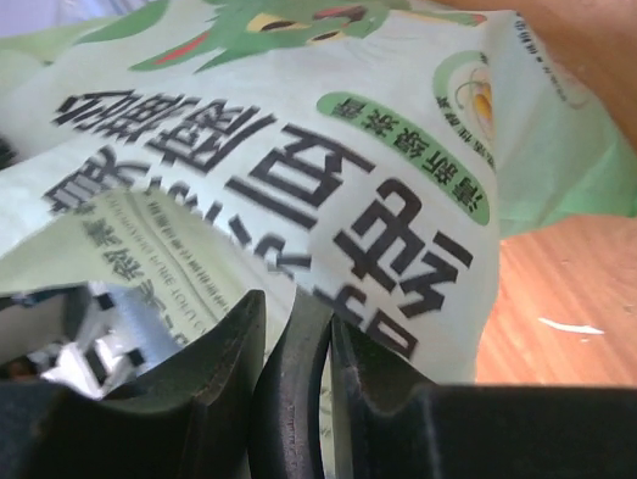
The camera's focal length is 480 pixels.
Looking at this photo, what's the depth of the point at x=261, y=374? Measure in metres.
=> 0.109
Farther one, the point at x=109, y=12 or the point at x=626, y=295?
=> point at x=109, y=12
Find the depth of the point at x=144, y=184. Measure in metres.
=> 0.113
